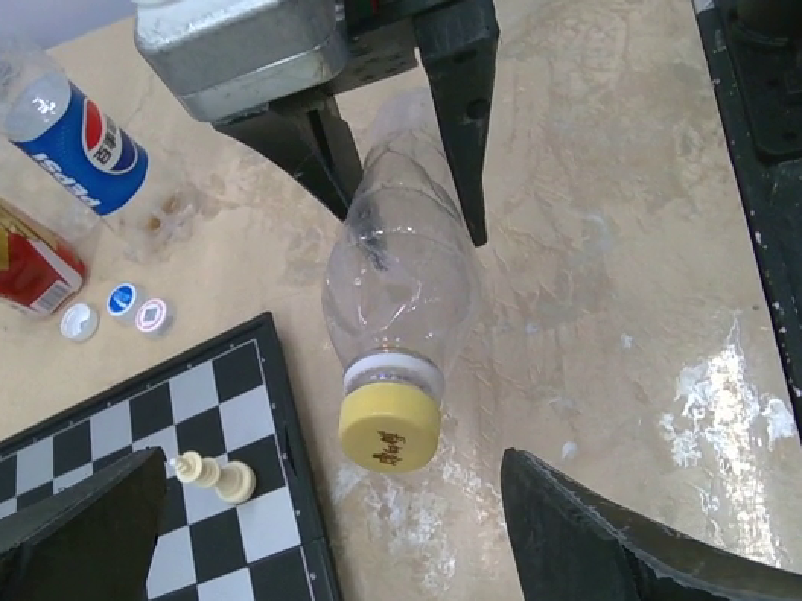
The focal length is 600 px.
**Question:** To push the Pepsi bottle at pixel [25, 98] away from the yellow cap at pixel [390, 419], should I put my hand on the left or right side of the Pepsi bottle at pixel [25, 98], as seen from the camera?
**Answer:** Right

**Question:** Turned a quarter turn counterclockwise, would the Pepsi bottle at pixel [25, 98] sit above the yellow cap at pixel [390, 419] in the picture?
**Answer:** No

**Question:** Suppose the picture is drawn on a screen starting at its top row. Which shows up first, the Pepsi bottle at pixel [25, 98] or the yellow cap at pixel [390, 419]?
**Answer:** The Pepsi bottle

